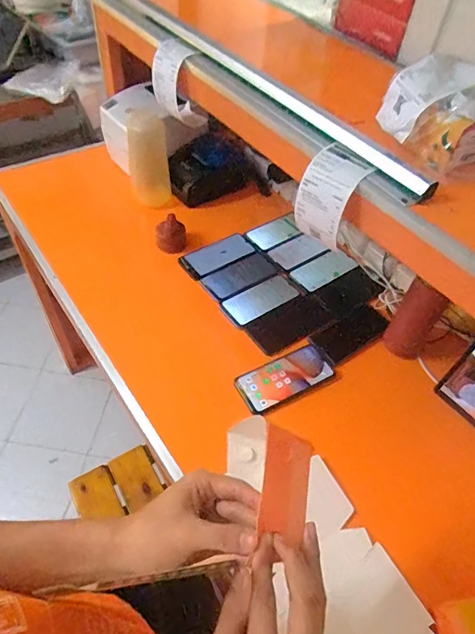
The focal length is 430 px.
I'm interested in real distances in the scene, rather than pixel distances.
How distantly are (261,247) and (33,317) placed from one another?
3.971ft

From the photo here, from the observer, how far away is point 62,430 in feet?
4.852

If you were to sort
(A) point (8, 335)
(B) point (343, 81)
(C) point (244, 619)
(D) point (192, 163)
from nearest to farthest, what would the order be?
(C) point (244, 619) → (B) point (343, 81) → (D) point (192, 163) → (A) point (8, 335)

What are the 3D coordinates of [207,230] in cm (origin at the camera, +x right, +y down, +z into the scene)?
(-7.7, -22.4, 111.7)

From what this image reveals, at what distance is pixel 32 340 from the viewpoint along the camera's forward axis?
168.4 cm

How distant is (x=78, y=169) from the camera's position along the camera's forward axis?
114.2cm

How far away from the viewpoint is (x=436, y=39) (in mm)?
727

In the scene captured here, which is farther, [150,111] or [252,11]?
[252,11]

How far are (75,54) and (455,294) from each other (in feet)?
4.654

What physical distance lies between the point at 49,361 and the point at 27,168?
31.46 inches

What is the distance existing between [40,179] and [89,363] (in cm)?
72.6

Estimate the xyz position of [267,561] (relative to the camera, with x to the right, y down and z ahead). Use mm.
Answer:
(22, 177, 314)

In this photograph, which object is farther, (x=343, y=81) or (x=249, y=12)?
(x=249, y=12)

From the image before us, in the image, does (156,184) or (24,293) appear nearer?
(156,184)

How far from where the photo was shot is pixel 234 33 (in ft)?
3.709

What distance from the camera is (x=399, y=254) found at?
1.801ft

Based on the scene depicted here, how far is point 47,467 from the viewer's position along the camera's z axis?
1.442 metres

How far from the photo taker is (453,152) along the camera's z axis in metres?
0.540

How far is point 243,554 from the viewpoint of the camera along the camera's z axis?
325 millimetres

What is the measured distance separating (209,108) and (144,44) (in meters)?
0.200

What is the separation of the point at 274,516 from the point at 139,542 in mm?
108

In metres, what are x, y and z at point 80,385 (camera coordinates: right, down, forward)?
(-0.574, 0.248, 1.575)

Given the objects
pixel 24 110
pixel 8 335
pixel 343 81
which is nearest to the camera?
pixel 343 81
